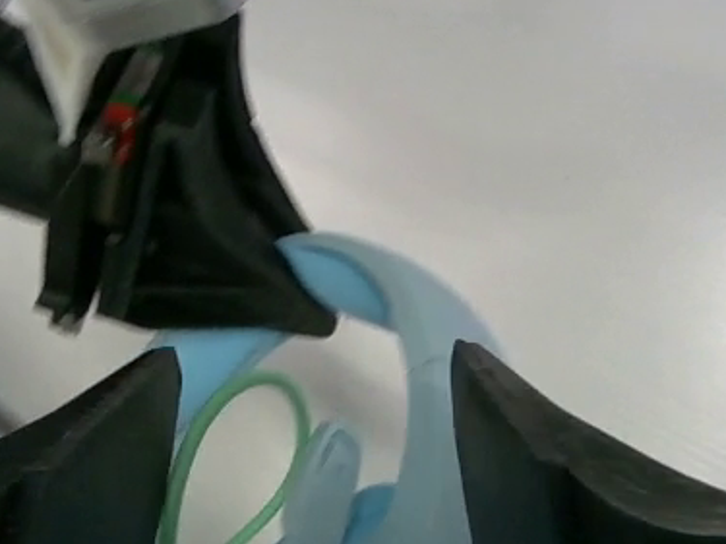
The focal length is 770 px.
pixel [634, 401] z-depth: 394 millimetres
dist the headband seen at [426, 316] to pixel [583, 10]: 320 millimetres
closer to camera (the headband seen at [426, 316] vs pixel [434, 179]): the headband seen at [426, 316]
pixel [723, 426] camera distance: 376 millimetres
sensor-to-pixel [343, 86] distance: 500 millimetres
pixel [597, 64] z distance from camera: 439 millimetres
